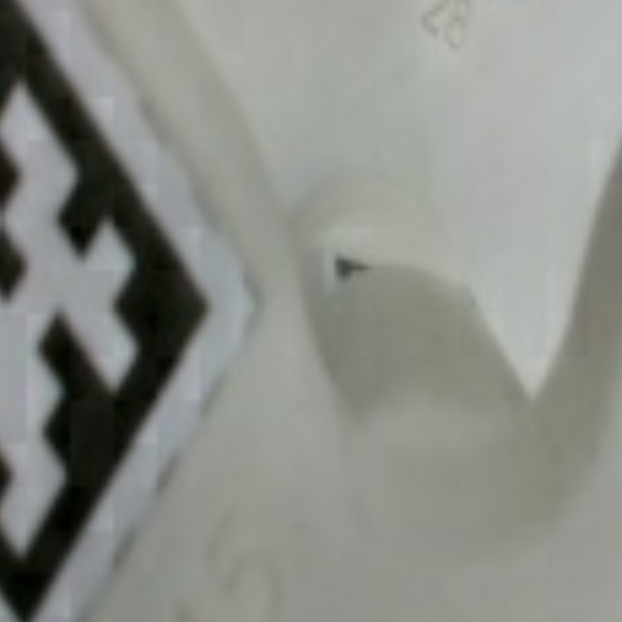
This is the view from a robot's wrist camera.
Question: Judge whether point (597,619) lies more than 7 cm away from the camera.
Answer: no

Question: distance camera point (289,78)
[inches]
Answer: approx. 6.6 in

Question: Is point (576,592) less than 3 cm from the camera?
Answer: no

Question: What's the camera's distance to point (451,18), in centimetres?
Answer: approx. 16.7 cm

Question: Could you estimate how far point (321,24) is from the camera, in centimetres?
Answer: approx. 16.6 cm

